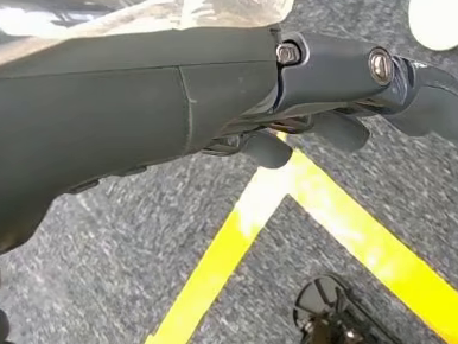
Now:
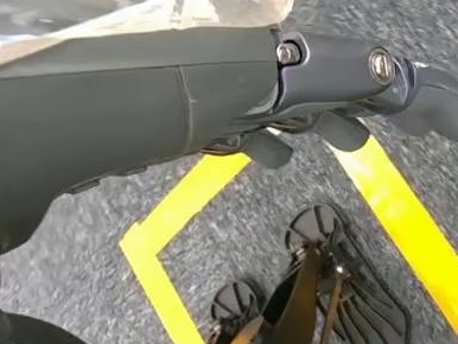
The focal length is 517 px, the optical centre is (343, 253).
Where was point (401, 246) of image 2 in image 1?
[405, 299]
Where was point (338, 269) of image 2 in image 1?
[349, 335]
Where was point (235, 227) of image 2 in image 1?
[244, 317]
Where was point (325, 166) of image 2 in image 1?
[317, 240]
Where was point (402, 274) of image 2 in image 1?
[413, 326]
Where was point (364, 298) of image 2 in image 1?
out of view
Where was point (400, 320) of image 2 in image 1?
out of view
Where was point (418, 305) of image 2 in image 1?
out of view
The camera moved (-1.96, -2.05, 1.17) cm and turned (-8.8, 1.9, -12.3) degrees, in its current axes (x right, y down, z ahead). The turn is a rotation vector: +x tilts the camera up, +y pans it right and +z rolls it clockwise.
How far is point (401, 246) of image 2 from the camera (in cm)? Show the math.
Same point in image 1: (405, 299)
Lens distortion: small
Without the rotation = (405, 299) rotated by (8.8, -1.9, 12.3) degrees = (385, 230)
Disparity in x = 385 - 401 = -16 px
Pixels from centre = 385 - 343 = 42 px
Depth = (focal length * move right - pixels from centre * move ahead) / disparity = (517 * (-1.96) - 42 * 1.17) / (-16) = (-1013.32 - 49.14) / (-16) = -1062.46 / (-16) = 66.4 cm
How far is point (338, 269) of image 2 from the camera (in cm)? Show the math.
Same point in image 1: (349, 335)
Lens distortion: small
Without the rotation = (349, 335) rotated by (8.8, -1.9, 12.3) degrees = (323, 253)
Disparity in y = 253 - 269 = -16 px
Pixels from centre = 253 - 253 = 0 px
Depth = (focal length * move down - pixels from centre * move ahead) / disparity = (517 * (-2.05) - 0 * 1.17) / (-16) = (-1059.85 - 0) / (-16) = -1059.85 / (-16) = 66.2 cm
